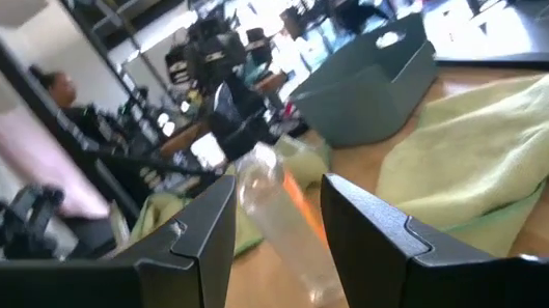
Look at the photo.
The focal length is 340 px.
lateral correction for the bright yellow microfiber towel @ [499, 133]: right
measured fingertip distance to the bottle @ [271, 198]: 18 centimeters
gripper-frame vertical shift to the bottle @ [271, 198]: 9 centimeters down
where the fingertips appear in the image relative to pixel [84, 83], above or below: below
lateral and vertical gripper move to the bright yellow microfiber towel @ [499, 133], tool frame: 23 centimeters right, 5 centimeters down
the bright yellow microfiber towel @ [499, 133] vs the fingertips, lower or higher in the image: higher
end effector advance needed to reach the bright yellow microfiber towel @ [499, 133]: 21 centimeters
